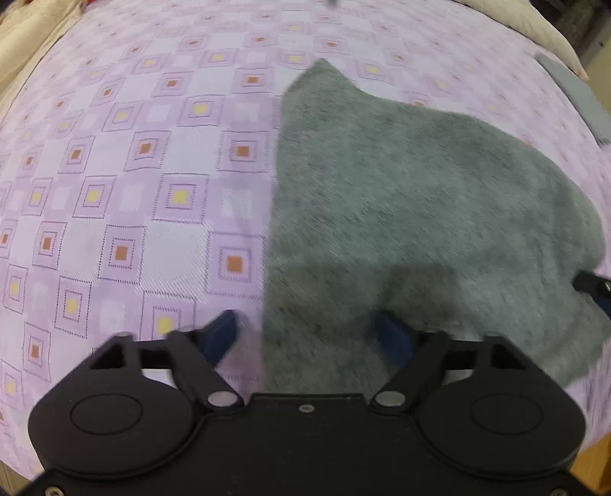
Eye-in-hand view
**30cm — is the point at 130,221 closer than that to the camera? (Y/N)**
Y

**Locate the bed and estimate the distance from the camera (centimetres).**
115,172, 17.0cm

